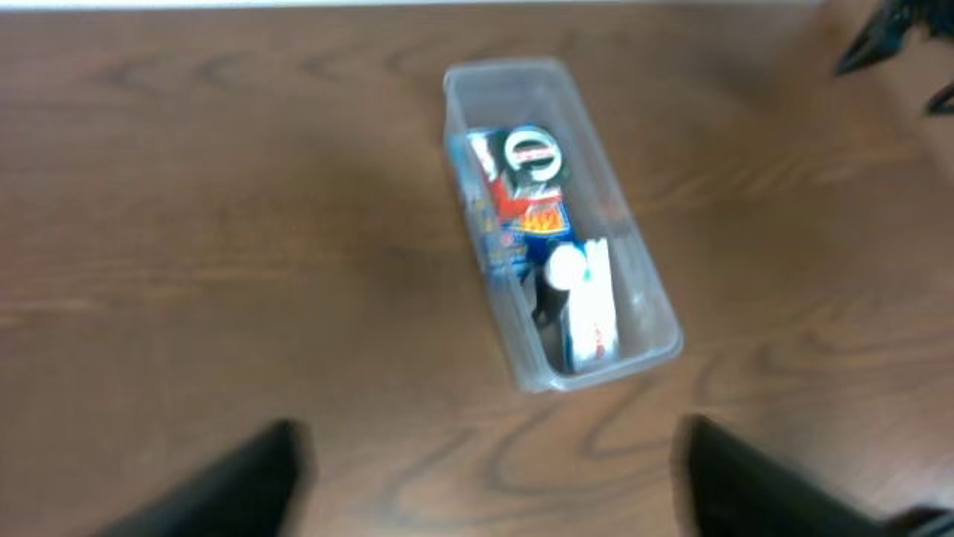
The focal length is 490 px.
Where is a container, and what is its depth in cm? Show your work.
Location: (509, 94)
Edges: (474, 244), (620, 192)
Span in the image = √((620 - 474)² + (244 - 192)²) = 155 px
Real span ≈ 14.8 cm
Distance = focal length × real span / span in the image = 490 × 14.8 / 155 = 46.8 cm
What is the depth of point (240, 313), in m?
0.437
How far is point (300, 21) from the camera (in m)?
0.581
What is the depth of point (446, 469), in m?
0.421
